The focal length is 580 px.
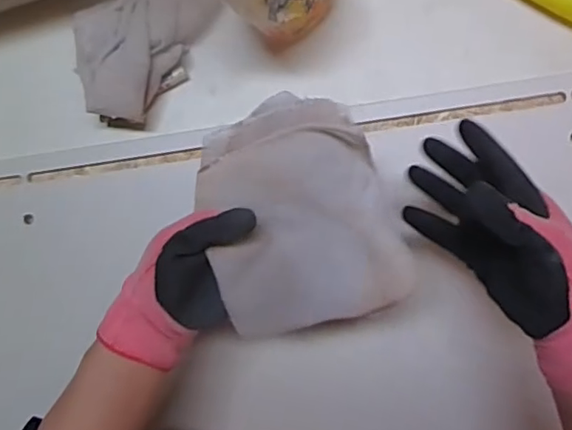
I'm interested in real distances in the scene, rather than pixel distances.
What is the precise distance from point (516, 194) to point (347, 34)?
0.245 metres

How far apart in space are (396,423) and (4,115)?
493mm

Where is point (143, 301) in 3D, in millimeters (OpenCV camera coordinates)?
(-95, 57, 393)

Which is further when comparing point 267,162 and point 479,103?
point 479,103

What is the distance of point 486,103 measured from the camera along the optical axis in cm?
51.3

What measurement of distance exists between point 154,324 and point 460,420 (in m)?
0.297

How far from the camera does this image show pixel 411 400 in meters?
0.537

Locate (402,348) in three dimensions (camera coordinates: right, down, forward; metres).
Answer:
(0.108, 0.122, 0.538)

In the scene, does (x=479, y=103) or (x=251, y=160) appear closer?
(x=251, y=160)

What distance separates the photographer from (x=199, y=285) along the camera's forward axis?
0.395 m

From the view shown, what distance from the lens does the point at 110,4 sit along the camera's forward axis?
1.787 feet

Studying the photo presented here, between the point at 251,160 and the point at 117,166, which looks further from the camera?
the point at 117,166

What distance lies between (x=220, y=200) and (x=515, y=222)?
188 mm

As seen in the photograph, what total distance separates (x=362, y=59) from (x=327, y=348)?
0.275m

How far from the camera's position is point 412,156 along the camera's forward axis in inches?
17.06

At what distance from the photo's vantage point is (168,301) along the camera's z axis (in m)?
0.391

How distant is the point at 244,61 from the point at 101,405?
32.2 cm

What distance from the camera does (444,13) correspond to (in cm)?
53.3

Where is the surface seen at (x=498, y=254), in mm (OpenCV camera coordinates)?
(140, 25, 377)

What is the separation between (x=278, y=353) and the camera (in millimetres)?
544

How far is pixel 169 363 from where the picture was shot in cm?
41.5
